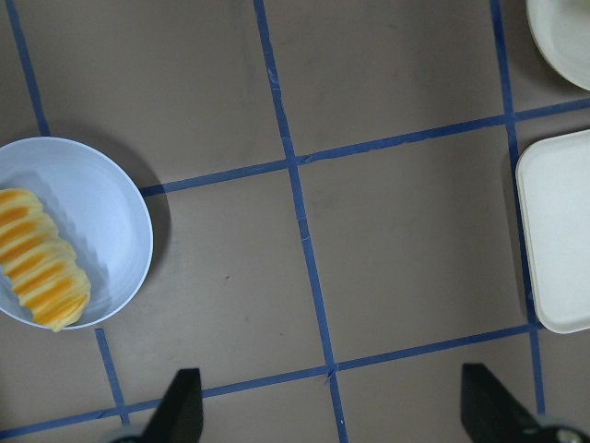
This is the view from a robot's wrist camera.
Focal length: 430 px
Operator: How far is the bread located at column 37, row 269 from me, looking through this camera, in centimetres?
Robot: 42.0 cm.
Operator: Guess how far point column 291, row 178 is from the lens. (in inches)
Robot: 18.1 in.
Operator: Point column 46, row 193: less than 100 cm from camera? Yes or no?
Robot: yes
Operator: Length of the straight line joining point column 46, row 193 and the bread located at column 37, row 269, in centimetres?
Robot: The distance is about 8.6 cm.
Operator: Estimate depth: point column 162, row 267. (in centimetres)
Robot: Approximately 47.2 cm.
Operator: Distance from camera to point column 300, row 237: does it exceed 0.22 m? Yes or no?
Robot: yes
